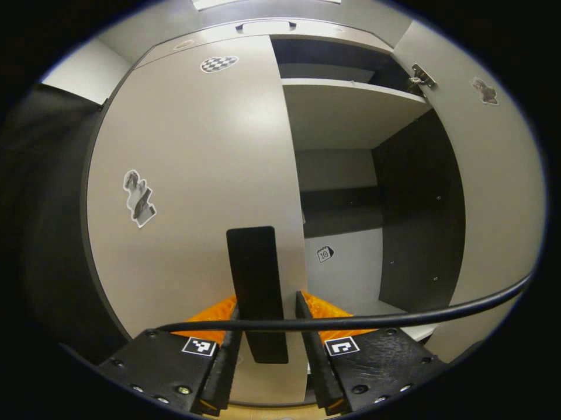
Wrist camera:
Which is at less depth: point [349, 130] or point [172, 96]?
point [172, 96]
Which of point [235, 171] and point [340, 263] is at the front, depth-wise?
point [235, 171]
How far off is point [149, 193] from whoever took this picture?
approx. 14.2 centimeters
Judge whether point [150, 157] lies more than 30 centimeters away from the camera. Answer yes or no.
no
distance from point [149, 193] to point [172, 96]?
approx. 12.8 centimeters
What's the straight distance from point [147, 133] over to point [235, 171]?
approx. 11.6 centimeters
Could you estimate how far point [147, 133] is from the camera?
approx. 14.3 centimeters
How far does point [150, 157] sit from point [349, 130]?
approx. 32.7 centimeters
